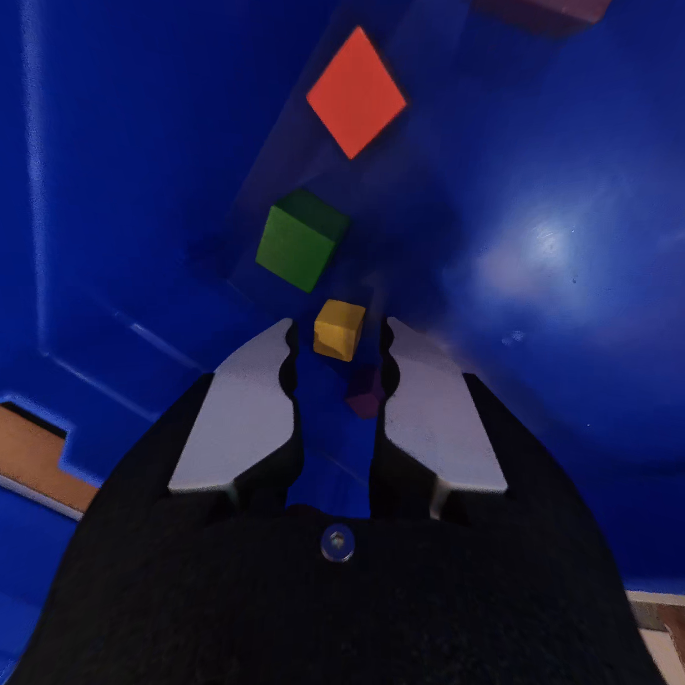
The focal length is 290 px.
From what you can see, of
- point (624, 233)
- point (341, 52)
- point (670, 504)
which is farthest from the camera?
point (670, 504)

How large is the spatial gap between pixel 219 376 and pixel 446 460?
0.229 feet

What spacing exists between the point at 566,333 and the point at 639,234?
0.043 meters

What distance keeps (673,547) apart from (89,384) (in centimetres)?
27.6

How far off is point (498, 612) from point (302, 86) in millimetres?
139

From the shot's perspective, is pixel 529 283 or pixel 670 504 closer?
pixel 529 283

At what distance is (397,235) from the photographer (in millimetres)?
117

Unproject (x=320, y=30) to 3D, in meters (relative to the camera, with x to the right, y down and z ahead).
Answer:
(-0.006, -0.090, 0.083)

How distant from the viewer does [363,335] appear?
15.6cm

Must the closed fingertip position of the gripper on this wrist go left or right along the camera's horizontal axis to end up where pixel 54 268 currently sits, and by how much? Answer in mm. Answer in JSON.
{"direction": "left", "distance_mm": 74}

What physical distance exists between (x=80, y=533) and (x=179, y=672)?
0.033 meters

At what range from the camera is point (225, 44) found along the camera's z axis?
0.063m

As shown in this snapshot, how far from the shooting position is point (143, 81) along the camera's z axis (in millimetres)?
55

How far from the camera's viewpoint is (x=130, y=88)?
0.054 metres

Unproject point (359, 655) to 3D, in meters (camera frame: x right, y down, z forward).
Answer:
(0.002, 0.041, 0.038)

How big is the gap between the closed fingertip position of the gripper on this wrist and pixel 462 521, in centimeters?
10.1

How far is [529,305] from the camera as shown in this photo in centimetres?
12.1

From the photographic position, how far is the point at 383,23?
8.1 cm

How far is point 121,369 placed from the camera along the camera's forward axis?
11.2 cm

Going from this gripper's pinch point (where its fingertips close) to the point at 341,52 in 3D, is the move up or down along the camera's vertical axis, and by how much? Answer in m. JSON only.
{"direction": "up", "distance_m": 0.063}

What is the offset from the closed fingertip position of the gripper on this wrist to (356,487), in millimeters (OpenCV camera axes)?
(9, 89, 14)

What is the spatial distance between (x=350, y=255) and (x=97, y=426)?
0.382 feet

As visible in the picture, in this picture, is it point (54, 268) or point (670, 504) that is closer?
point (54, 268)

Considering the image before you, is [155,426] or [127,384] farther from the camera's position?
[127,384]

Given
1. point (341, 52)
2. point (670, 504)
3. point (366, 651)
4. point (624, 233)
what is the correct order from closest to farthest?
point (366, 651), point (341, 52), point (624, 233), point (670, 504)

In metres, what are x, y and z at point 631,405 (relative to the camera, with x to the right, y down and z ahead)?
(0.139, 0.030, 0.138)

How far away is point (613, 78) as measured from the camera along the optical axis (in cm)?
7.6
